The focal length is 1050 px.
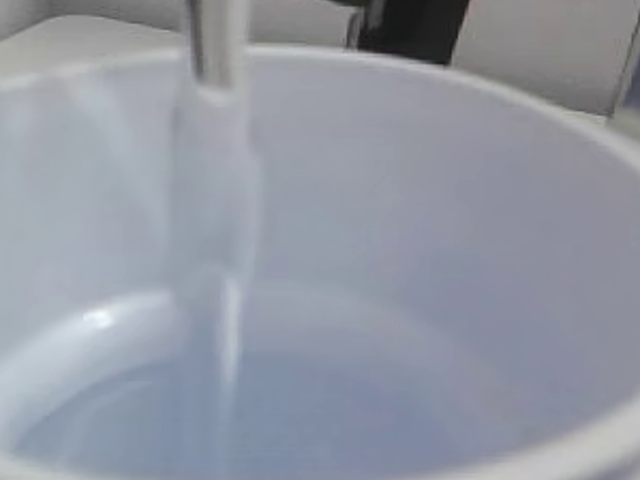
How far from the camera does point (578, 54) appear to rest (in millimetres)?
682

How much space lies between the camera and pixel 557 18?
0.677 metres

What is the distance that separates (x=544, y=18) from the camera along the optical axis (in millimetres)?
680

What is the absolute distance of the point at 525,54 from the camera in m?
0.695

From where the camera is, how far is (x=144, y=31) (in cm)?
72.3

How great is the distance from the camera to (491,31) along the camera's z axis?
2.287 feet

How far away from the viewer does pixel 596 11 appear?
66.5cm
